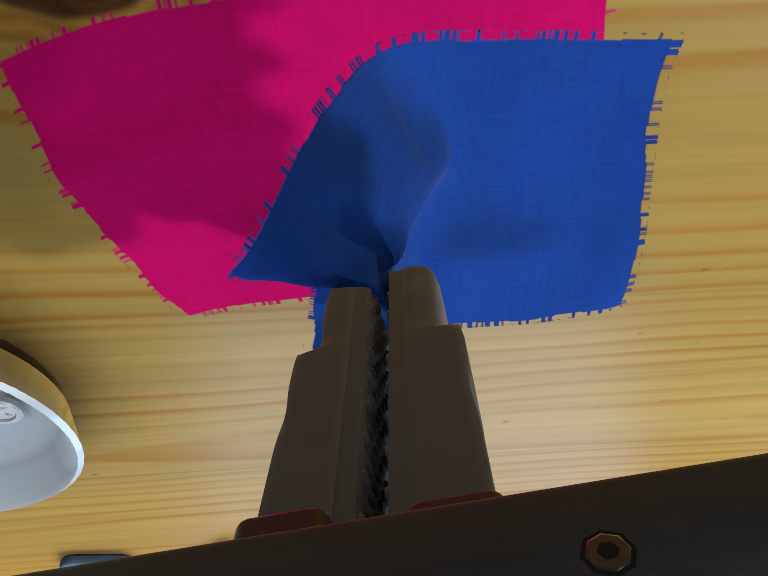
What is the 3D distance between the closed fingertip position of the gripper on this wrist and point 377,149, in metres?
0.041

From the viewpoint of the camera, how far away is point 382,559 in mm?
60

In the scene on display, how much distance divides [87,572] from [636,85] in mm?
149

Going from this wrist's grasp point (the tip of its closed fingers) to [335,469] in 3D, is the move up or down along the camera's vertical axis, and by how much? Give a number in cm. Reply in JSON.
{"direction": "down", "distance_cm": 2.1}

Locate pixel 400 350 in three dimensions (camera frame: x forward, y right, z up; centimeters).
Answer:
(11.7, 0.3, -1.1)

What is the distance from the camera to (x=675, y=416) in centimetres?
29.1

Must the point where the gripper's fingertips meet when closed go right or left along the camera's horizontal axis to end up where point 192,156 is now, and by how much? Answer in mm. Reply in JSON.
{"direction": "left", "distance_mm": 50}

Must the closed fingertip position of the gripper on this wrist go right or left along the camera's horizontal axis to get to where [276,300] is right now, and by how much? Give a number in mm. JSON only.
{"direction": "left", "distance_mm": 36}

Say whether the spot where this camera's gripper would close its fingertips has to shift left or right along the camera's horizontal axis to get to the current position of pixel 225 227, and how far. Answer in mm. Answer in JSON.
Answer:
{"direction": "left", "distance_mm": 46}

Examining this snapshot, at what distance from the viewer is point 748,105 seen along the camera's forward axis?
165mm

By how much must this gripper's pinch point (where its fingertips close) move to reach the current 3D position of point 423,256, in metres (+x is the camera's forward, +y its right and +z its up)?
(0.027, 0.010, 0.014)

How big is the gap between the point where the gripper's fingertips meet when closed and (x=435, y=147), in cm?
4.0

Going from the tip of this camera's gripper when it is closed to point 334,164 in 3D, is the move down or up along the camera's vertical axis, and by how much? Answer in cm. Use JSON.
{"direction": "up", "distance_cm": 2.8}

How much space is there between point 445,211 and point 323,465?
0.326 feet

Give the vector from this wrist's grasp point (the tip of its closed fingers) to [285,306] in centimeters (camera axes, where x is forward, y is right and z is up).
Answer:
(5.8, -3.4, -0.1)

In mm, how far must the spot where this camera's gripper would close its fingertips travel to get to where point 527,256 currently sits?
56

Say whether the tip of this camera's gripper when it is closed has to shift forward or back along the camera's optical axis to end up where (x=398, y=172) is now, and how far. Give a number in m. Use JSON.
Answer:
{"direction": "back", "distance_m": 0.022}

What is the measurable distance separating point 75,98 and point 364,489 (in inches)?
4.53

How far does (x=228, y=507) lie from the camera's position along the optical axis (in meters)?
0.329

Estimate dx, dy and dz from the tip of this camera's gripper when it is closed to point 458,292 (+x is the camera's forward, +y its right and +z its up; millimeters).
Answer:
(41, 22, 4)
